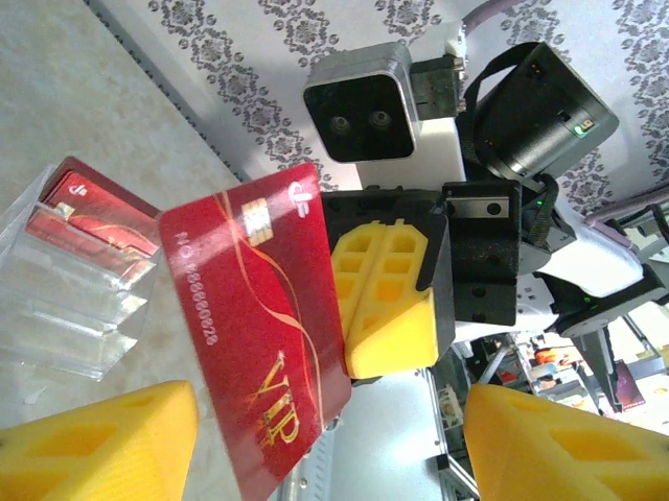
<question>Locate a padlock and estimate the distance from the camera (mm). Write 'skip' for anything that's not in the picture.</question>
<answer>skip</answer>
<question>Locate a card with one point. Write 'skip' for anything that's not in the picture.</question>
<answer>(261, 334)</answer>
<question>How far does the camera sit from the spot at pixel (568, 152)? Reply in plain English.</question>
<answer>233 millimetres or so.</answer>
